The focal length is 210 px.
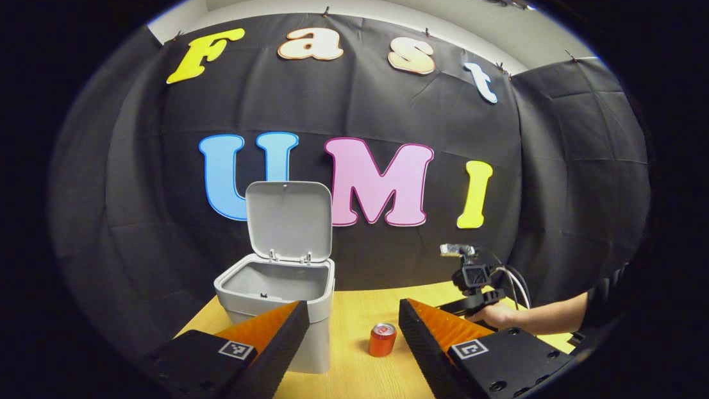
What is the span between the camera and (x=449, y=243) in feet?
2.45

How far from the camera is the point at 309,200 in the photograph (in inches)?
16.60

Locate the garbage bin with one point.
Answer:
(277,305)

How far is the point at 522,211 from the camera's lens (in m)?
0.76

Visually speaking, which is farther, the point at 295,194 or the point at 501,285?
the point at 501,285

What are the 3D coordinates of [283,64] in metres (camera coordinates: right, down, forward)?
(-0.231, -0.508, 0.505)

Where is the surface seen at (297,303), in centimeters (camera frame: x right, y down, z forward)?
(-4.2, 8.6, 12.7)

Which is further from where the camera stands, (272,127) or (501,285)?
(501,285)

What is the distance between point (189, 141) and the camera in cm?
49.9

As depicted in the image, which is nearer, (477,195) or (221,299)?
(221,299)

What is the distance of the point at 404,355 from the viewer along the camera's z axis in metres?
0.39

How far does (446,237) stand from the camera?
736mm

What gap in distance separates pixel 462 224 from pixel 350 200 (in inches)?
18.27

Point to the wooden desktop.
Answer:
(354, 382)

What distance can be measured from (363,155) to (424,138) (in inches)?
8.88

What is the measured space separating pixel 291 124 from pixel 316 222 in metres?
0.36

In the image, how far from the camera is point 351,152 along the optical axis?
60.8cm

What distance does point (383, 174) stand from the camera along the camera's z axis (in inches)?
25.17

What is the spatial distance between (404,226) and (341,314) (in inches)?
16.16

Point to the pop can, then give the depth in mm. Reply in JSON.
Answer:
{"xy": [383, 339], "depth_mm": 374}
